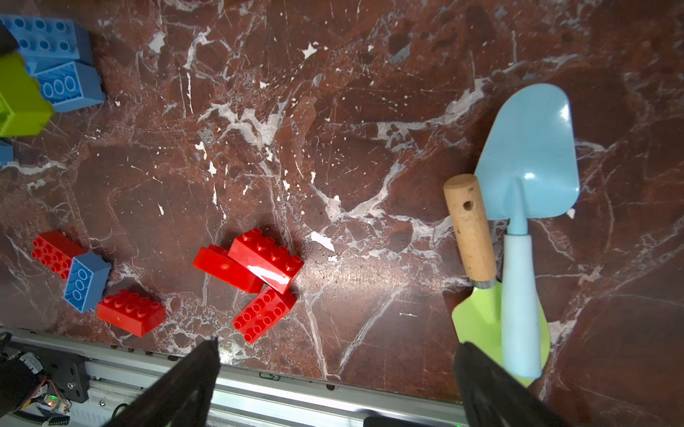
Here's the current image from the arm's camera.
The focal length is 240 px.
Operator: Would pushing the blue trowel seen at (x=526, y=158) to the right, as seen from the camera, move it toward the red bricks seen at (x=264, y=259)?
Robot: no
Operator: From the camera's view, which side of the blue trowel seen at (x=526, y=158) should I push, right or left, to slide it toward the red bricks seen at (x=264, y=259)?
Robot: right
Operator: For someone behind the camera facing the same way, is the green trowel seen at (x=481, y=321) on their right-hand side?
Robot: yes
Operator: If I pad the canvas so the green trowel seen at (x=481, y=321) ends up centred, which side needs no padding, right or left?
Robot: left
